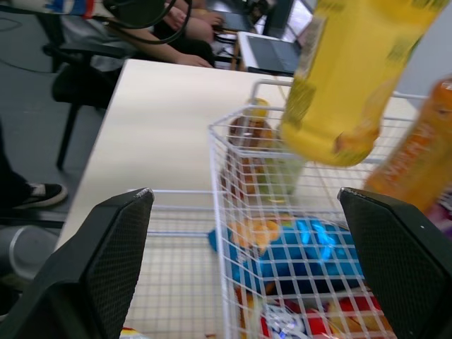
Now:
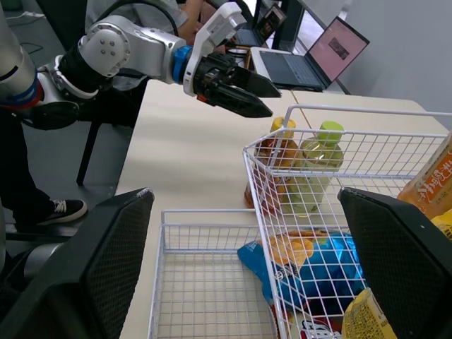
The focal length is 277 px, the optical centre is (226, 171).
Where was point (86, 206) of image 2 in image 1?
[66, 191]
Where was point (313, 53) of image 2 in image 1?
[301, 40]
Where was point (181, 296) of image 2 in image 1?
[146, 279]
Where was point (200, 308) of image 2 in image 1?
[166, 292]
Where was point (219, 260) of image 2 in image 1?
[188, 244]
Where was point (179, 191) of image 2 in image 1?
[151, 173]
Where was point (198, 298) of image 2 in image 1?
[164, 281]
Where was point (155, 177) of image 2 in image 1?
[127, 158]
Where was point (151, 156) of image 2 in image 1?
[125, 137]
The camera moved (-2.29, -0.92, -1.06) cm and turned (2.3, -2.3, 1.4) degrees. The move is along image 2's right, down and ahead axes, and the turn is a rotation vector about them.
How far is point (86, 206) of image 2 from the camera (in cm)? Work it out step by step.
Same point in image 1: (66, 191)
Lens distortion: small
With the camera's turn undone = (66, 191) rotated by (-2.3, 2.3, -1.4) degrees = (81, 205)
Disparity in x = 81 - 86 = -5 px, too small to triangulate
Estimated depth ≈ 124.5 cm
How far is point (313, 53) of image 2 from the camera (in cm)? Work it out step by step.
Same point in image 1: (301, 40)
Lens distortion: small
With the camera's turn undone = (301, 40) rotated by (-2.3, 2.3, -1.4) degrees = (309, 50)
Disparity in x = 309 - 313 = -4 px, too small to triangulate
Estimated depth ≈ 117.7 cm
